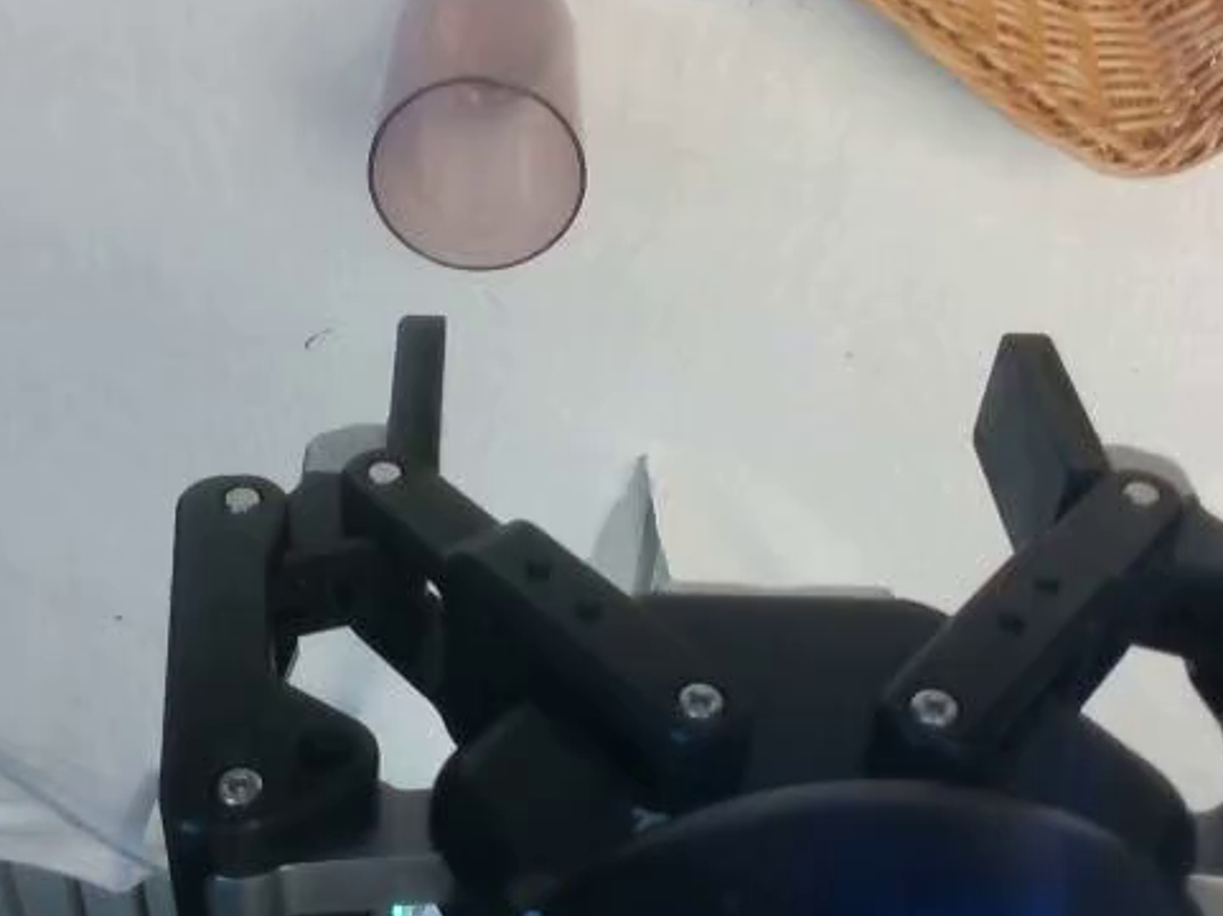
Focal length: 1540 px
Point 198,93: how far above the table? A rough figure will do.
0 cm.

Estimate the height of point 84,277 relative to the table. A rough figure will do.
0 cm.

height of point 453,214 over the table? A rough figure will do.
10 cm.

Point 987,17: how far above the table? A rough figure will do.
4 cm.

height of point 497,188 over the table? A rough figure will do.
9 cm.

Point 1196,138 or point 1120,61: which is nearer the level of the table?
Point 1120,61.

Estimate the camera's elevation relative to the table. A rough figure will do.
52 cm.

